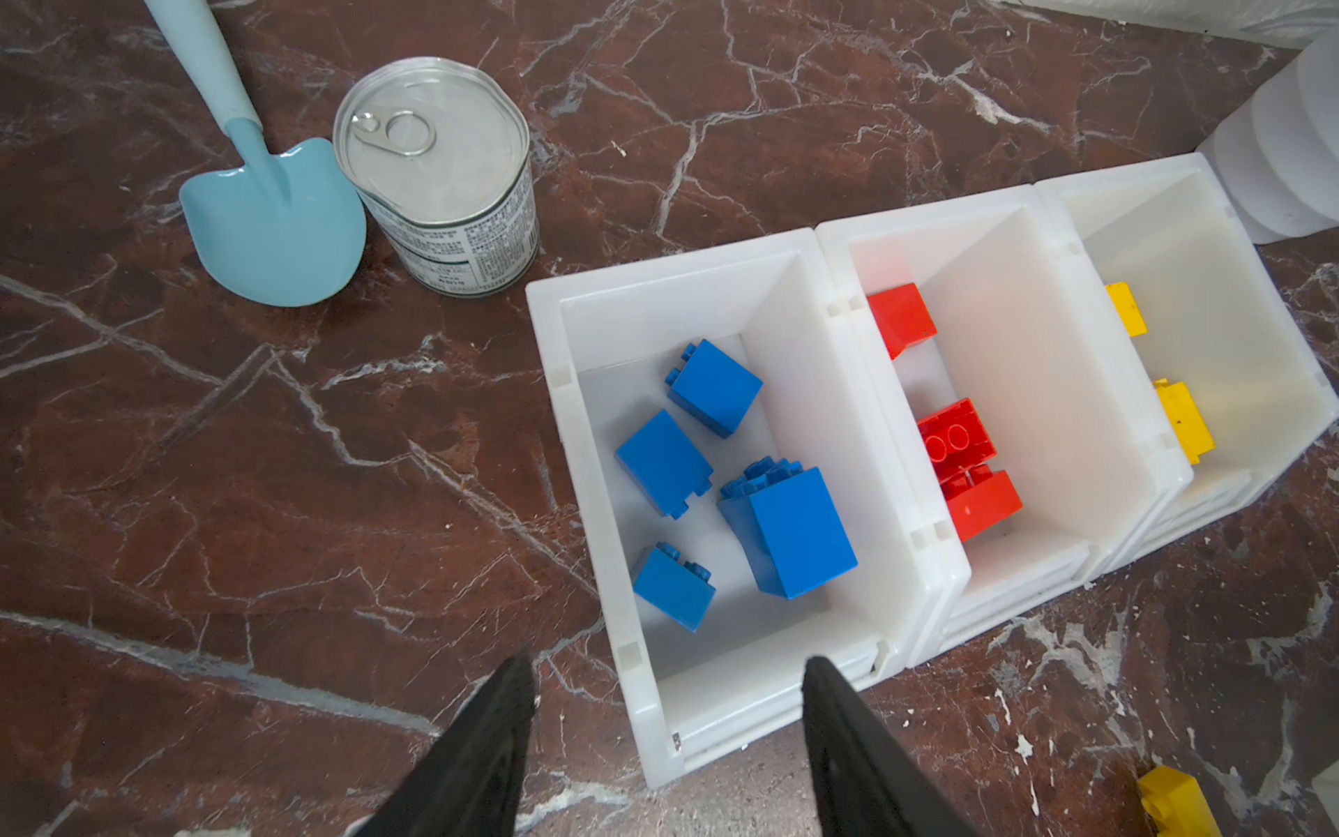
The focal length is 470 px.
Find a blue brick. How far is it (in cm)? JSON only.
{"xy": [662, 460], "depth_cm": 22.7}
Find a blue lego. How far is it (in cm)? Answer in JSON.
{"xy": [713, 388], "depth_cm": 24.1}
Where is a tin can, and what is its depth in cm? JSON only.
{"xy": [429, 126], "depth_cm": 20.1}
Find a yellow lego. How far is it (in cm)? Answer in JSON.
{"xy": [1174, 797], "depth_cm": 23.5}
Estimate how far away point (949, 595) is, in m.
0.177
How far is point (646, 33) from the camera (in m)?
0.307
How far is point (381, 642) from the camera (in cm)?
20.5
